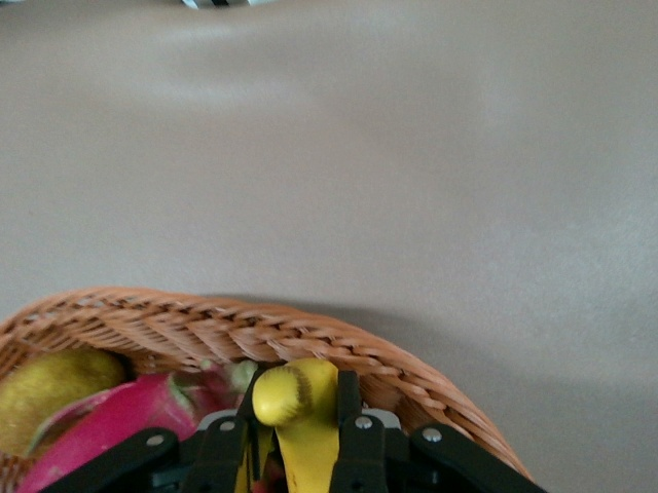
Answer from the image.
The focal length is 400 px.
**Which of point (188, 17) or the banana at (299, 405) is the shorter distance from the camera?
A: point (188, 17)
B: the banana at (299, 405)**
B

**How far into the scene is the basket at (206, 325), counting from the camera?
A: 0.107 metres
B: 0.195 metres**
B

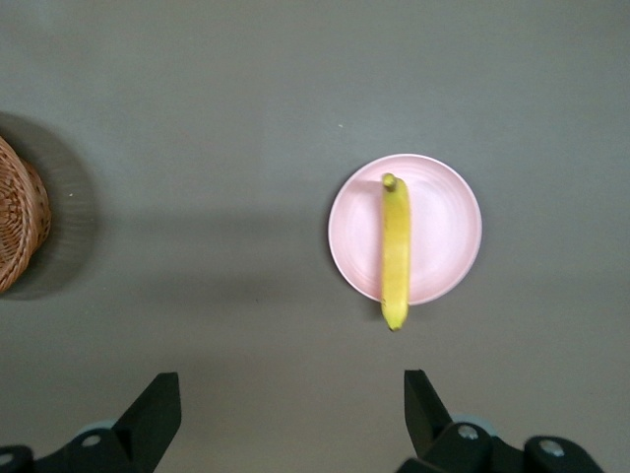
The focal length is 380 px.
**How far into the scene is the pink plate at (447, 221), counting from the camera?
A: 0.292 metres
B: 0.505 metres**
B

